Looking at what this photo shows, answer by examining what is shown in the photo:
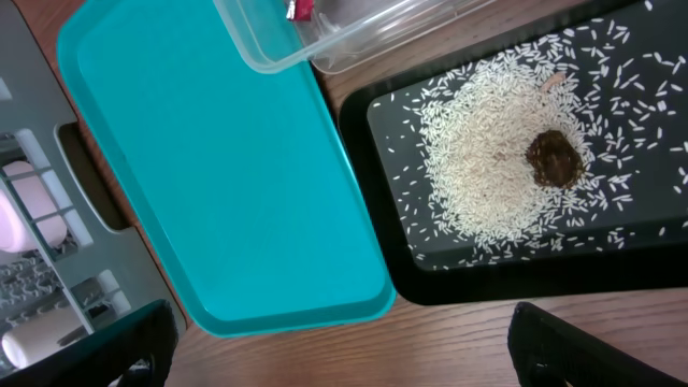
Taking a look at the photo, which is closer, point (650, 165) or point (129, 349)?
point (129, 349)

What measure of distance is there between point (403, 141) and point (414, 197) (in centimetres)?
5.0

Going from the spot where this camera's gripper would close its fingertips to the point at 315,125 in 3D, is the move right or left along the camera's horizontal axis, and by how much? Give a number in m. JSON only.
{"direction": "left", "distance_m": 0.023}

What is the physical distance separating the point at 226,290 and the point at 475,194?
324 mm

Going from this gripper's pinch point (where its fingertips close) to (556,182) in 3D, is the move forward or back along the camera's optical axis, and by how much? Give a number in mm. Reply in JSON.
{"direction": "forward", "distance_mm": 148}

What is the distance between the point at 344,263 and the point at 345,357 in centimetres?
12.7

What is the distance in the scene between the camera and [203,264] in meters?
0.442

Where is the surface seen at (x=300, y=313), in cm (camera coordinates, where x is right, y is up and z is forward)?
(-4.7, -14.0, 40.3)

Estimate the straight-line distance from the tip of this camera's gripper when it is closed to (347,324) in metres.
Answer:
0.291

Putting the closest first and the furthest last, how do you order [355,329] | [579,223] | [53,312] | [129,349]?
[129,349] → [579,223] → [355,329] → [53,312]

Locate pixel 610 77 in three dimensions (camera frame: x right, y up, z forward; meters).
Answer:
(0.178, 0.075, 0.228)

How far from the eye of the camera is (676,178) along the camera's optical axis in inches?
9.17

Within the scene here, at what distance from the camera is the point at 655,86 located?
0.726 feet

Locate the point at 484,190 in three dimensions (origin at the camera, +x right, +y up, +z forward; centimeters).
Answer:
(11.5, 0.1, 28.0)

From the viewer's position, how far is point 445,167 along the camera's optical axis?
0.288 metres

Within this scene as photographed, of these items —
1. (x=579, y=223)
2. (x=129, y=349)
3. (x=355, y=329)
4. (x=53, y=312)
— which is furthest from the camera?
(x=53, y=312)

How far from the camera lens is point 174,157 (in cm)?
40.1

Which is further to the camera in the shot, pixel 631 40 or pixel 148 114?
pixel 148 114

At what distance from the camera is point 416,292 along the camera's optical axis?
321 millimetres

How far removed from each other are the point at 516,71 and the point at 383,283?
22.0cm

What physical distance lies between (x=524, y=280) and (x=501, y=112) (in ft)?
0.454

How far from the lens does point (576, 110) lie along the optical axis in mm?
240

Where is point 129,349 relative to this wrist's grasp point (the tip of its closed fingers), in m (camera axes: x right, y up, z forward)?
(-0.046, 0.001, -0.020)

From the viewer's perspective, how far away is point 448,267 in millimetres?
317

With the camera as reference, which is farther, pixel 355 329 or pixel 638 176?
pixel 355 329

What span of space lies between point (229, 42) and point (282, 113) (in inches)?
3.26

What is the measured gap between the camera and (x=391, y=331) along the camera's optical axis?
0.368 metres
